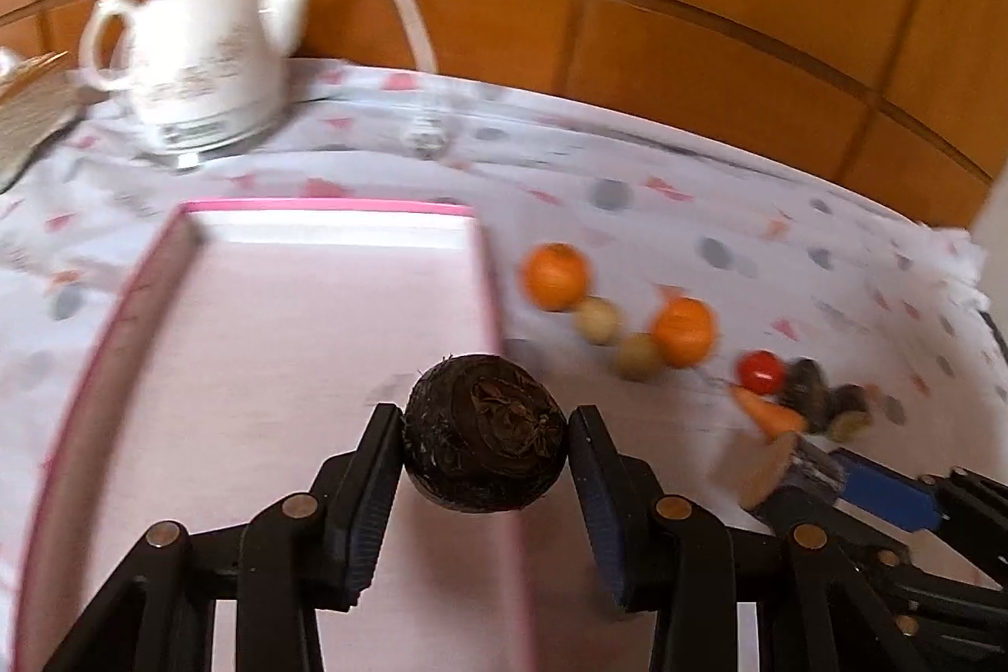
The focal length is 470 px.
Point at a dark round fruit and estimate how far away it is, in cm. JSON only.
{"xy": [486, 440], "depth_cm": 10.4}
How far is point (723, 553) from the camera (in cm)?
6.1
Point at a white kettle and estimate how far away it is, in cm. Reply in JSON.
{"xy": [212, 41], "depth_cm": 28.3}
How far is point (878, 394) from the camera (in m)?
0.264
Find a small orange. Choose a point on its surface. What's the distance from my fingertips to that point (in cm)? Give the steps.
Where the fingertips would meet: at (482, 413), depth ≈ 13.1 cm
Small orange: at (554, 273), depth ≈ 25.3 cm
Forward = object depth - fingertip depth = 25.3 - 13.1 = 12.2 cm
Right of the fingertips ≈ 3.9 cm
Down from the fingertips ≈ -4.4 cm
Straight-line distance = √(forward² + right² + down²) = √(12.2² + 3.9² + (-4.4)²) = 13.5 cm
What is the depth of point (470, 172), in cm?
33.5
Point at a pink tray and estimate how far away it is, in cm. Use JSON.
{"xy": [251, 346], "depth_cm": 21.5}
